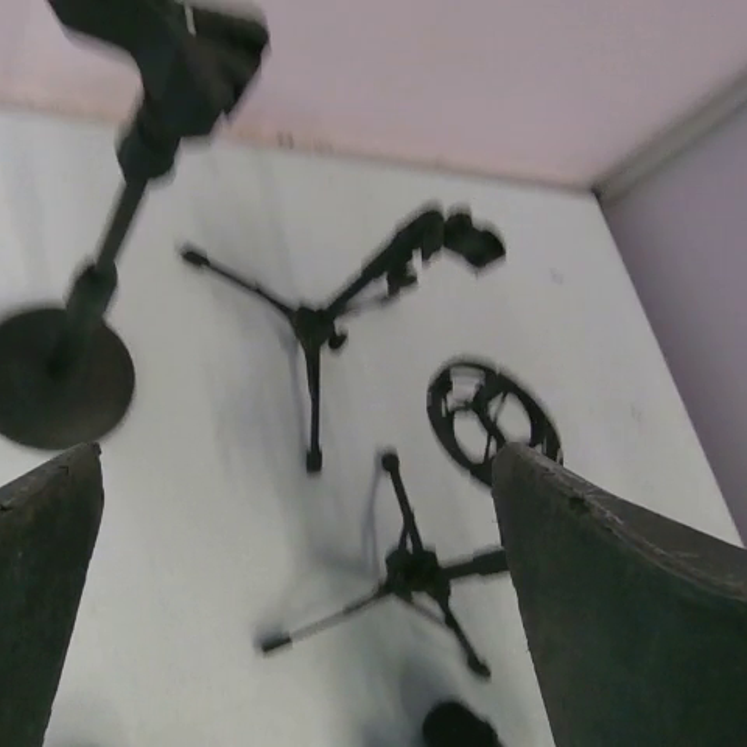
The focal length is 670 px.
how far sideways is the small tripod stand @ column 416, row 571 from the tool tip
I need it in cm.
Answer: My estimate is 8.2 cm to the right.
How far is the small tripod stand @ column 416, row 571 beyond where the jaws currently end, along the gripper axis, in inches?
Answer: Looks like 4.7 in.
